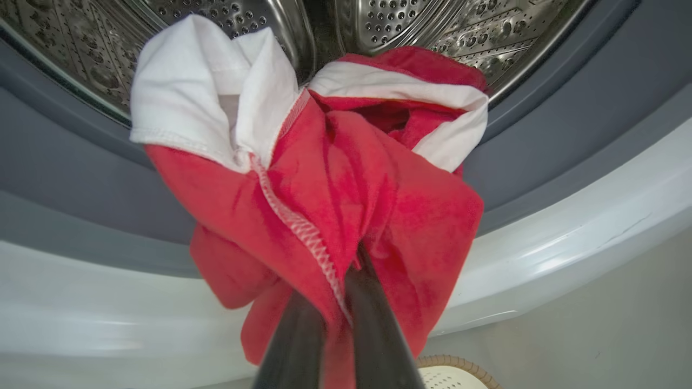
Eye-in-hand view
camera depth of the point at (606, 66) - 0.121 m
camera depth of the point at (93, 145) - 0.123 m
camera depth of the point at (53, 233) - 0.090 m
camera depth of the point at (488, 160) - 0.164 m
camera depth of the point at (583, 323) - 0.415 m
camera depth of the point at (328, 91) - 0.154 m
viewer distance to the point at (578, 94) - 0.132 m
